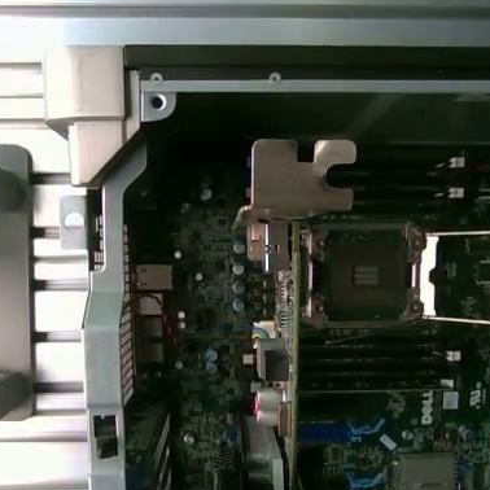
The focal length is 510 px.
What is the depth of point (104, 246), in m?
0.234
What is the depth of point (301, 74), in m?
0.214
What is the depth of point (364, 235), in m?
0.368
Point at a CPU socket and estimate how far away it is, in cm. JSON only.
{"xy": [362, 267], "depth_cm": 37.0}
